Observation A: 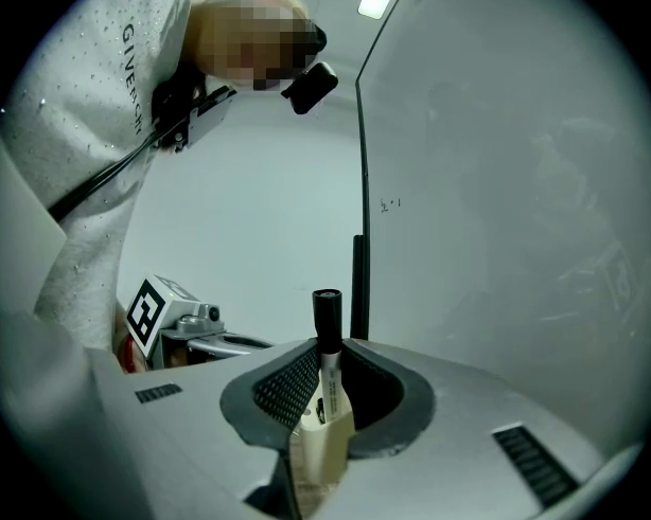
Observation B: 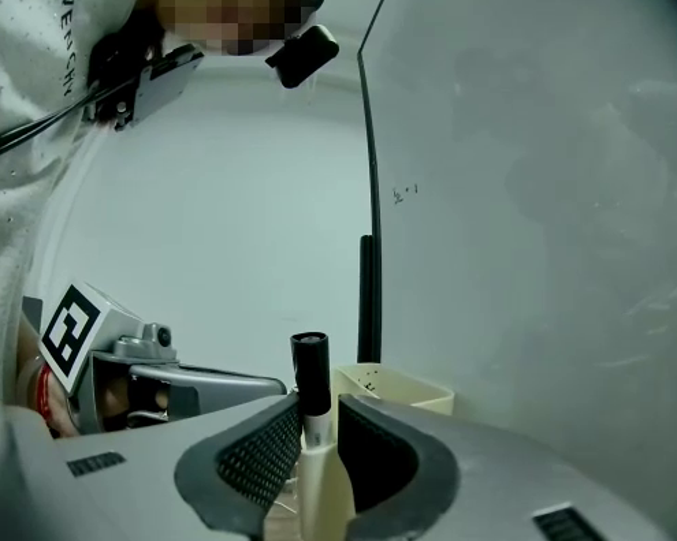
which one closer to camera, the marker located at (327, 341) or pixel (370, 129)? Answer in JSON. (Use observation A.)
{"estimate": "marker located at (327, 341)"}
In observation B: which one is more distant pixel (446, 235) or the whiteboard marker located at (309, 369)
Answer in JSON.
{"estimate": "pixel (446, 235)"}
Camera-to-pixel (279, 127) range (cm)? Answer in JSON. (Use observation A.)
{"estimate_cm": 145.3}
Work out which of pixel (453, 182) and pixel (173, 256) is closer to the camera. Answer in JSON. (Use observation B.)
{"estimate": "pixel (453, 182)"}
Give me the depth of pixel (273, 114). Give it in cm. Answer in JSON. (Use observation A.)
{"estimate_cm": 145.3}
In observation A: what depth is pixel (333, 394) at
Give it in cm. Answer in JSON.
{"estimate_cm": 10.1}
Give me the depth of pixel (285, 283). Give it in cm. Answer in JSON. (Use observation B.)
{"estimate_cm": 136.8}
